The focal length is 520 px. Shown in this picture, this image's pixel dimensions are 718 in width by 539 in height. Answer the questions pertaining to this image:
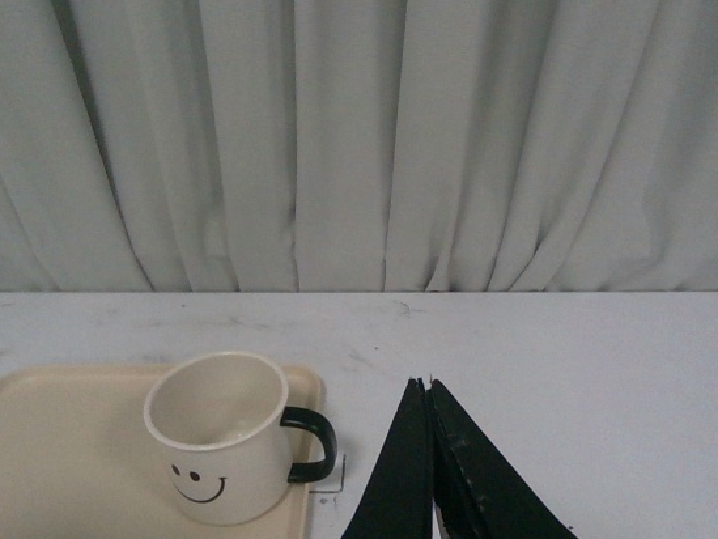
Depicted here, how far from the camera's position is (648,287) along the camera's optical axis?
612 mm

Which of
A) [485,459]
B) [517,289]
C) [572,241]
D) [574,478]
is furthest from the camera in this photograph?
[517,289]

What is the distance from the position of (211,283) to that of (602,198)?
44.2 centimetres

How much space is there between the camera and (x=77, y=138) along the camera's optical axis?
50.5cm

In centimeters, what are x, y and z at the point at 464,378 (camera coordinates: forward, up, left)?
(49.4, -10.4, -10.1)

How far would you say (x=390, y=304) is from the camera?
0.60 metres

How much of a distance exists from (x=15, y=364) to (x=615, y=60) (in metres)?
0.64

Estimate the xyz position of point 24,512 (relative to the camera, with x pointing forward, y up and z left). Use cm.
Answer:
(37.5, -17.7, 24.4)

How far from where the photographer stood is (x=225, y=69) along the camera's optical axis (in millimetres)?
454

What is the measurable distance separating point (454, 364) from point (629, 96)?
295mm

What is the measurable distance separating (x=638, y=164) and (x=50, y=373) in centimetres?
60.8

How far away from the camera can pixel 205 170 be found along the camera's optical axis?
526 mm

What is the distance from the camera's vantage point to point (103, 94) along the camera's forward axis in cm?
49.5

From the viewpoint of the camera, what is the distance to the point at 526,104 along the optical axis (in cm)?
48.8

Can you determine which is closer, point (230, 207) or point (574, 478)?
point (574, 478)

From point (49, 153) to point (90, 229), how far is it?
9.2 centimetres

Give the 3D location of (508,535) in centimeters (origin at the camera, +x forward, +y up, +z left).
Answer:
(6.2, -3.2, -1.8)

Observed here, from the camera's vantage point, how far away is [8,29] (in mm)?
445

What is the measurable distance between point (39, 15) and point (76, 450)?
368mm

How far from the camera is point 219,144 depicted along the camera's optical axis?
496 mm

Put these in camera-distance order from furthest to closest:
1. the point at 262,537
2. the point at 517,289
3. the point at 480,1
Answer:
the point at 517,289 > the point at 480,1 > the point at 262,537

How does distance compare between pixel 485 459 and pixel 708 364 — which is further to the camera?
pixel 708 364
